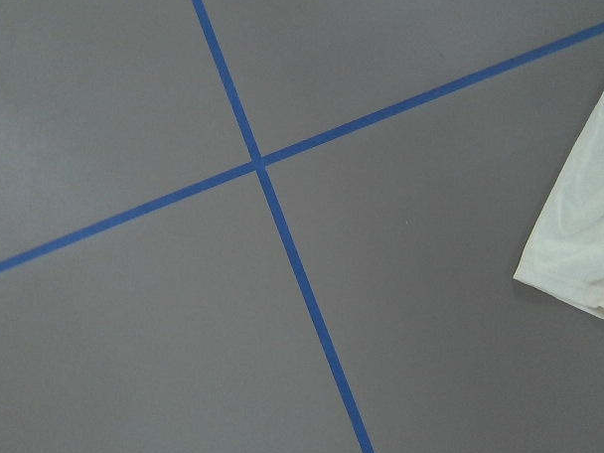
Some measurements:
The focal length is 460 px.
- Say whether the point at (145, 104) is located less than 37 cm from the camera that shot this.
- no
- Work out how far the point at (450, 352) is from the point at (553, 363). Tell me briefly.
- 9.2 cm
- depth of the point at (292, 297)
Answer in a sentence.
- That's 43.7 cm.
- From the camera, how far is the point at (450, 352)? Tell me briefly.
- About 42.3 cm.
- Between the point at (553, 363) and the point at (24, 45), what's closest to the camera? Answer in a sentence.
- That's the point at (553, 363).
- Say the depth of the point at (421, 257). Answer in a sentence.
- I'd estimate 43.4 cm.
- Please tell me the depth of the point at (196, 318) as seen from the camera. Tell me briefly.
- Around 44.0 cm.
